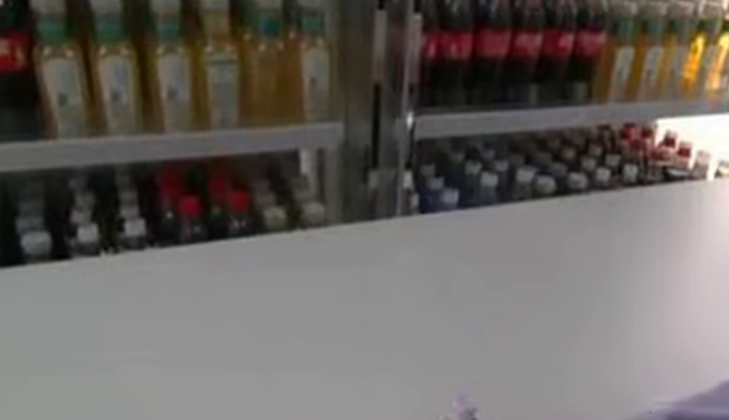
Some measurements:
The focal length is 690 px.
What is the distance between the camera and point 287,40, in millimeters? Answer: It's about 1095 mm away.
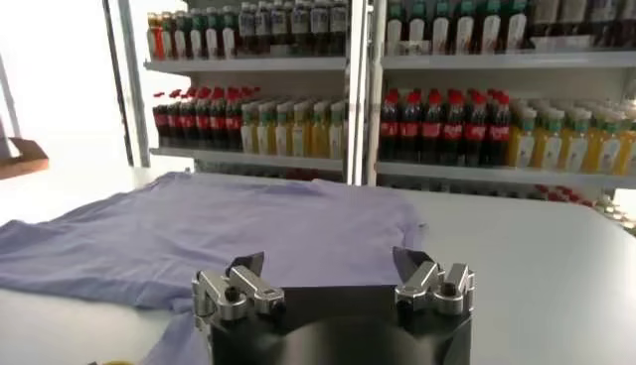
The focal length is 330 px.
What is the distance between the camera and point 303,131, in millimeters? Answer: It's about 706 mm away.
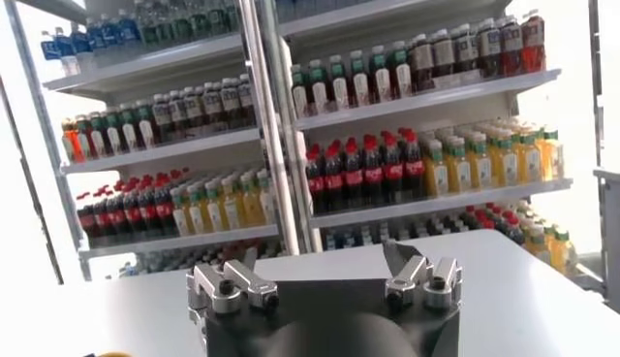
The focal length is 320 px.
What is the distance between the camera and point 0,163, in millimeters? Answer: It's about 2094 mm away.
